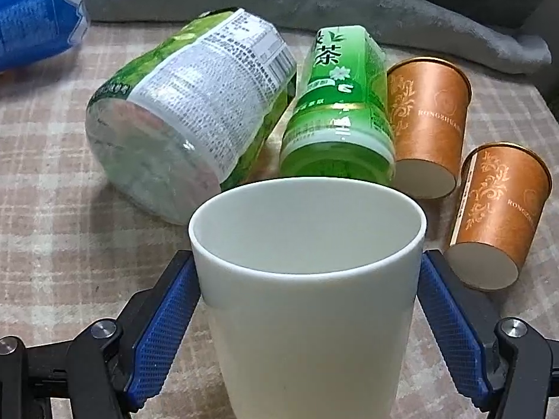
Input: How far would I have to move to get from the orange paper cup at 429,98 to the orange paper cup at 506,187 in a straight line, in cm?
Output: 7.8 centimetres
